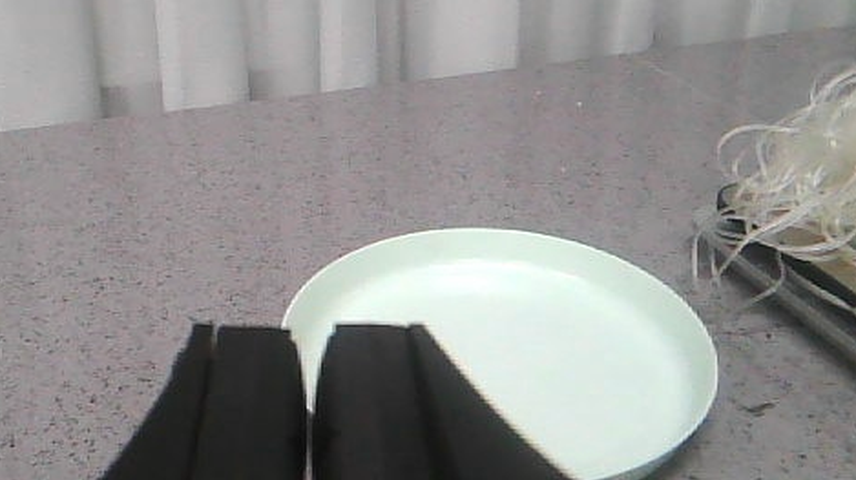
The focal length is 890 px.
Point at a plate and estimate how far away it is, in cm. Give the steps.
Position in the image: (577, 345)
Edges: (312, 278), (709, 407)
Size in the image = √((709 − 312)² + (407 − 278)²) = 417 px
True size ≈ 18.3 cm
Depth = focal length × true size / size in the image = 890 × 18.3 / 417 = 39.1 cm
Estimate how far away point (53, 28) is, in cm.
69.1
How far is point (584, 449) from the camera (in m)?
0.35
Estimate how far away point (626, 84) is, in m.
0.72
